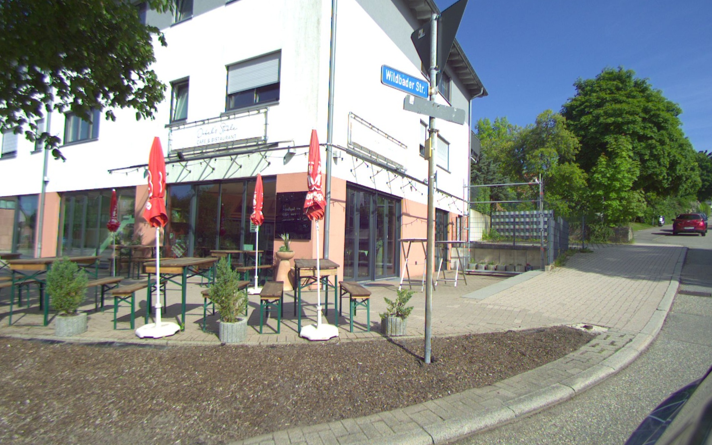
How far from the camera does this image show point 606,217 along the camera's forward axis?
70.4 feet

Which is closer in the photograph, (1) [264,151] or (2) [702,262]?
(1) [264,151]

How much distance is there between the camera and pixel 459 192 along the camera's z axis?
60.9 ft

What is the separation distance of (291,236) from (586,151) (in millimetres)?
27246

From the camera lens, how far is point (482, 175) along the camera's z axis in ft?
78.9

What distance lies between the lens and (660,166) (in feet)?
83.2

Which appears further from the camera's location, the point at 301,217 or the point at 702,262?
the point at 702,262

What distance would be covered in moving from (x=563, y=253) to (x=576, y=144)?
15.5 meters

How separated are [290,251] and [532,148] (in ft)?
73.4

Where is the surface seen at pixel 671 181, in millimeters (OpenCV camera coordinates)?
(20276, -2578, 26609)

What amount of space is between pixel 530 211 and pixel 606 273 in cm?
1408

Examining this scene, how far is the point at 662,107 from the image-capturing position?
25.8 meters

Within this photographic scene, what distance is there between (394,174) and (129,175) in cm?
808

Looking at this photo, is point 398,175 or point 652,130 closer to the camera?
point 398,175

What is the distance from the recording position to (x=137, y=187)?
11.7 metres

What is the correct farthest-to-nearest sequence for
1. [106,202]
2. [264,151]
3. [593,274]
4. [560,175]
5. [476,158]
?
1. [106,202]
2. [560,175]
3. [476,158]
4. [593,274]
5. [264,151]

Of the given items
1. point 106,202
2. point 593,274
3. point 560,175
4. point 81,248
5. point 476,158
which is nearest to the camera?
point 593,274

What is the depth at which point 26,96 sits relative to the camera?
19.5ft

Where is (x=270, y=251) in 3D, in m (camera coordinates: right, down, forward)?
(-2.09, 0.67, 9.61)

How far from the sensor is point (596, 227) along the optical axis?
21.2 meters

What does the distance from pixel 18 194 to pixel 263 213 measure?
1445 centimetres

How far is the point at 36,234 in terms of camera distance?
14705mm

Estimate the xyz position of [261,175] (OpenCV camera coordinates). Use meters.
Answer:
(-1.88, -0.89, 7.81)
